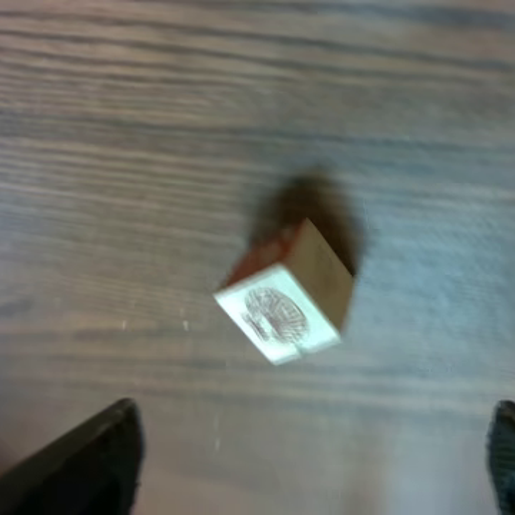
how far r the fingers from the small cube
The gap is 0.047 m.
